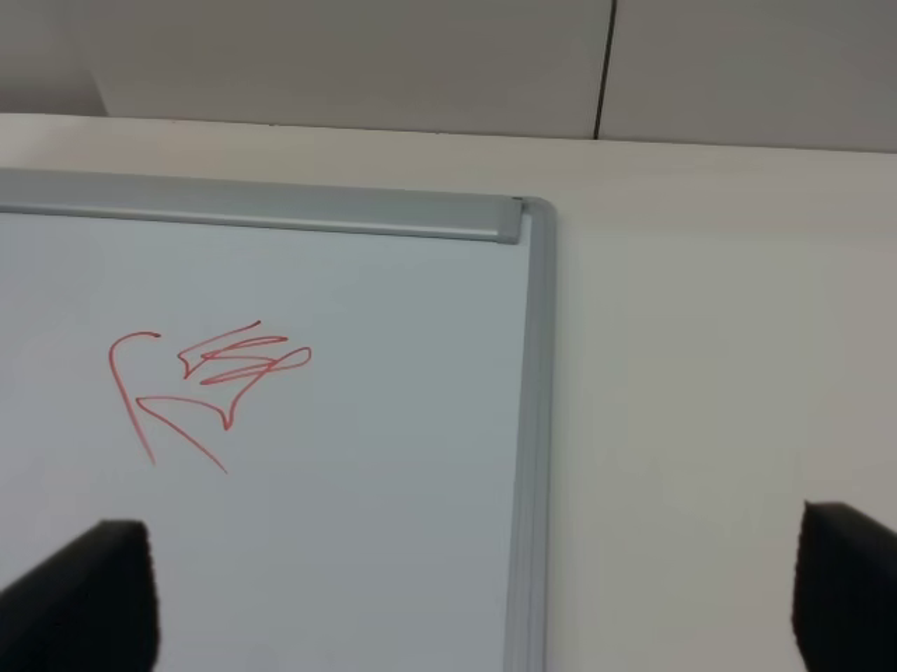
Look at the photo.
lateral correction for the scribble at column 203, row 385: left
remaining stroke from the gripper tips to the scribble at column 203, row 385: 0.26 m
